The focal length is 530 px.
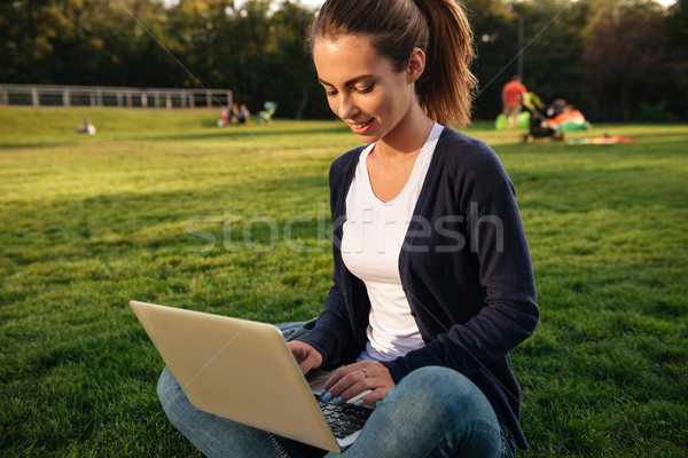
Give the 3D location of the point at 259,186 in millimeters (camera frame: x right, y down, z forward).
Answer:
(-1493, -761, 9328)

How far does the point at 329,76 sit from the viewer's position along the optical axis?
5.64 feet

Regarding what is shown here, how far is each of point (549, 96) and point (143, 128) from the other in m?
32.1

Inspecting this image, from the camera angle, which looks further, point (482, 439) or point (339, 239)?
point (339, 239)

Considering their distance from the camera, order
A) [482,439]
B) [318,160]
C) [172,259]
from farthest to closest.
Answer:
[318,160]
[172,259]
[482,439]

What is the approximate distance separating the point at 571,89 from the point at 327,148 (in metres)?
34.7

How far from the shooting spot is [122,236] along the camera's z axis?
611 centimetres

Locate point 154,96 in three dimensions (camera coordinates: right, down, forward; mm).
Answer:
(-14231, -9932, 39500)

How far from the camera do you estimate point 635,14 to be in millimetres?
41094

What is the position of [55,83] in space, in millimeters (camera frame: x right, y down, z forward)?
(-24603, -12473, 44938)

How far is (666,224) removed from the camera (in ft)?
19.9

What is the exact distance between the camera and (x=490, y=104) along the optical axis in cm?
4391

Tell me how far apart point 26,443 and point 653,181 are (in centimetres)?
933

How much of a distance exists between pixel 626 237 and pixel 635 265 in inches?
37.9

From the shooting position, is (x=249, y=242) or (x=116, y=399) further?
(x=249, y=242)

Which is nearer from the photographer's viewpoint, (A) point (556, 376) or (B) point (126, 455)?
(B) point (126, 455)

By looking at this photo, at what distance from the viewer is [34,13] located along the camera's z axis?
141 ft

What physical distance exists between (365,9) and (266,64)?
4852 centimetres

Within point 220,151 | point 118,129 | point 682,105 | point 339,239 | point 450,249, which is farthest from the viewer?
point 682,105

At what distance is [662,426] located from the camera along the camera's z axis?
7.82 ft

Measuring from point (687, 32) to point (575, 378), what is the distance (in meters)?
42.6

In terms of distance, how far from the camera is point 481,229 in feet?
5.27

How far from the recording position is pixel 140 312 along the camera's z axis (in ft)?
4.79
